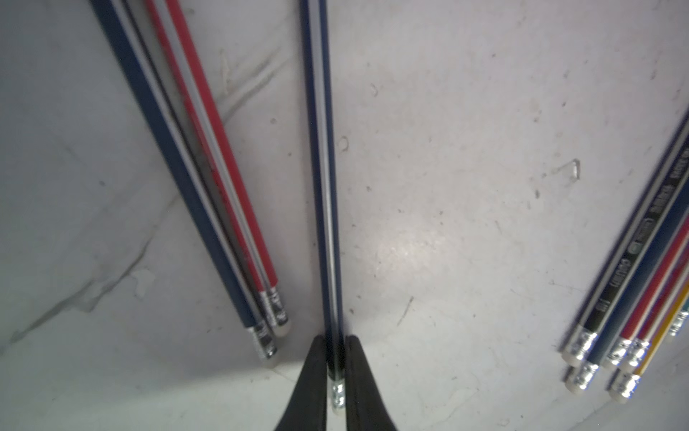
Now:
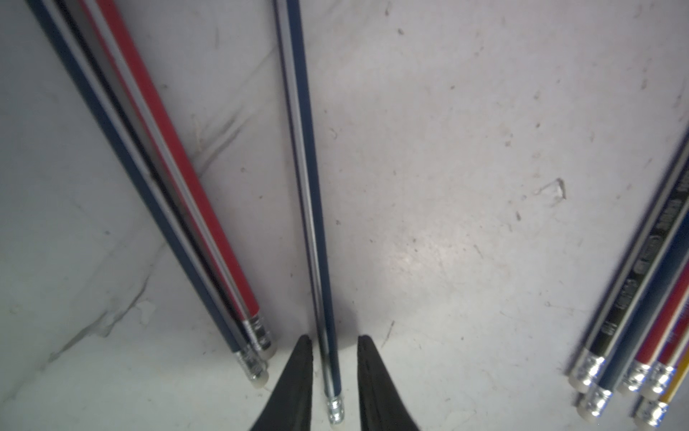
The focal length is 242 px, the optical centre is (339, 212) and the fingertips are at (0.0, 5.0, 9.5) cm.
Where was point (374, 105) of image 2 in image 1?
[417, 64]
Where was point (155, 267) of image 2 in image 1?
[159, 229]
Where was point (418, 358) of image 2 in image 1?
[431, 336]
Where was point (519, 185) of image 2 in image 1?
[542, 163]
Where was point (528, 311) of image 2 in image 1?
[535, 289]
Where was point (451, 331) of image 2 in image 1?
[465, 308]
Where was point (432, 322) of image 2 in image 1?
[449, 299]
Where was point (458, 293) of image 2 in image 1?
[475, 269]
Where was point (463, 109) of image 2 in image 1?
[501, 80]
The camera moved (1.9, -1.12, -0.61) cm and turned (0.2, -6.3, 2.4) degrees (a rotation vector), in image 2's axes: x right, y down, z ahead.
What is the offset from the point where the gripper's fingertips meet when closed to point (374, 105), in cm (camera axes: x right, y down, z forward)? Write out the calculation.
In image 1: (417, 64)
Lens distortion: small
Corrected for the turn = (417, 64) rotated by (-0.2, 6.3, -2.4) degrees = (441, 55)
Shift in x = 441 - 374 = 67 px
Pixels from centre = 441 - 339 = 102 px
Depth = (focal length × move right - pixels from centre × move ahead) / shift = (242 × 1.9 - 102 × (-0.61)) / 67 = (459.8 - (-62.22)) / 67 = 522.02 / 67 = 7.8 cm
Right of the camera ≈ 1.1 cm
Down from the camera ≈ -3.2 cm
From the fingertips = (right, down, depth) - fingertips = (1.1, -3.2, 7.8) - (0.0, 5.0, 9.5) = (1.1, -8.2, -1.7) cm
Between the fingers? no
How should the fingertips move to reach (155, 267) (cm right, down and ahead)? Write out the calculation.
In image 1: (159, 229)
Lens distortion: small
Corrected for the turn = (159, 229) rotated by (-0.2, 6.3, -2.4) degrees = (198, 235)
Shift in x = 198 - 155 = 43 px
Pixels from centre = 198 - 339 = -141 px
Depth = (focal length × move right - pixels from centre × move ahead) / shift = (242 × 1.9 - (-141) × (-0.61)) / 43 = (459.8 - 86.01) / 43 = 373.79 / 43 = 8.7 cm
Right of the camera ≈ -6.6 cm
Down from the camera ≈ 1.8 cm
From the fingertips = (right, down, depth) - fingertips = (-6.6, 1.8, 8.7) - (0.0, 5.0, 9.5) = (-6.6, -3.2, -0.8) cm
Between the fingers? no
